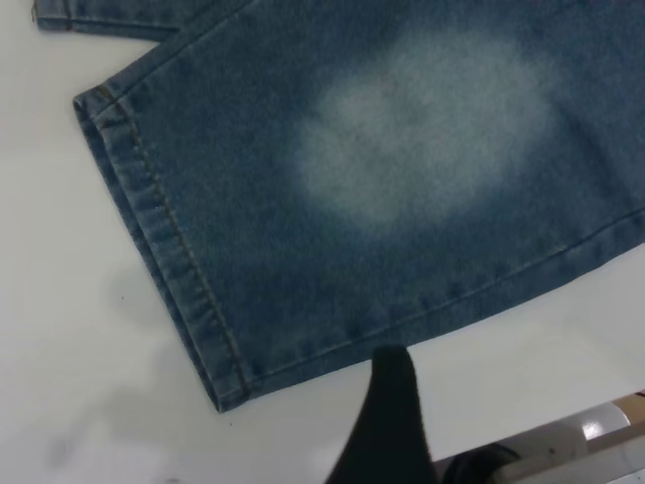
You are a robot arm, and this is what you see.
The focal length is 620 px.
Question: Say the depth of the spot at (237, 190).
Answer: 314mm

Question: Say the depth of the spot at (370, 413).
Answer: 98mm

Question: Say the depth of the spot at (547, 37).
Answer: 327mm

Question: Say the depth of the spot at (511, 370).
Answer: 327mm

Question: Say the depth of the spot at (585, 351).
Answer: 331mm

Question: Say the depth of the spot at (499, 227).
Answer: 326mm

Question: camera to the spot at (487, 164) distance pls
Answer: 326mm

